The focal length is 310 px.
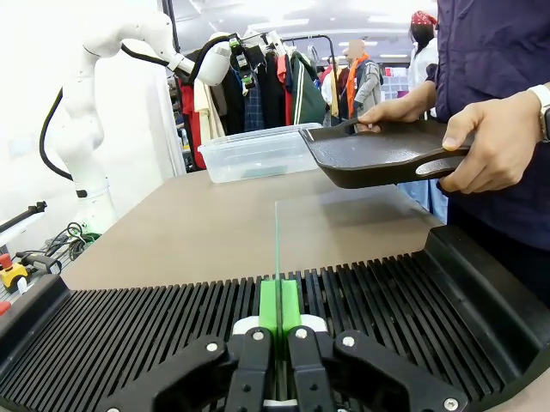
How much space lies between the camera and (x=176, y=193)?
2.546 ft

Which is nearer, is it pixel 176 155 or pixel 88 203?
pixel 88 203

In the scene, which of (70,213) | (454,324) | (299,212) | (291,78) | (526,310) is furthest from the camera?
(70,213)

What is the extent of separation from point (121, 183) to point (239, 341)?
2.078m

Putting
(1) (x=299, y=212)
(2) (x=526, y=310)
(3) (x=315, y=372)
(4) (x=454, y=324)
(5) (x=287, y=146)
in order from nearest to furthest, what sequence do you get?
(3) (x=315, y=372)
(2) (x=526, y=310)
(4) (x=454, y=324)
(1) (x=299, y=212)
(5) (x=287, y=146)

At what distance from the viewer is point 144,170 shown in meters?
1.901

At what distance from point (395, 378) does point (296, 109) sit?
184.1 centimetres

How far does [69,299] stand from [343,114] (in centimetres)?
353.5

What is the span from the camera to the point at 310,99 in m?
1.790

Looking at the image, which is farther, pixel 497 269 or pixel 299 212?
pixel 299 212

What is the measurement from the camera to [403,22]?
5.179m

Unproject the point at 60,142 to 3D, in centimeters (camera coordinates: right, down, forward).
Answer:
(-63.8, -20.9, 74.7)

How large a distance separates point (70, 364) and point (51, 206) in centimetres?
233.0

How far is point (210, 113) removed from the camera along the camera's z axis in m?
1.910

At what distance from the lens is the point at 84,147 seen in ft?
2.633

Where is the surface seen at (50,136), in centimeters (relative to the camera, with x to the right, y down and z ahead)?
(-164.3, -55.6, 178.7)

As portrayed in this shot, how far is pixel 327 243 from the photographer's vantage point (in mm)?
390

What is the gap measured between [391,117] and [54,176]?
227.1 cm

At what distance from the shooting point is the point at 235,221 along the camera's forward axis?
520 mm

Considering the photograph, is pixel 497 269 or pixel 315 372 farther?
pixel 497 269

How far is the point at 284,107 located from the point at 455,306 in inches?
71.66

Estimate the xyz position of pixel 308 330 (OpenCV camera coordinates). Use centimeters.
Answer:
(1.3, 4.7, 11.7)

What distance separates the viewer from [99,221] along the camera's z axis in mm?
875
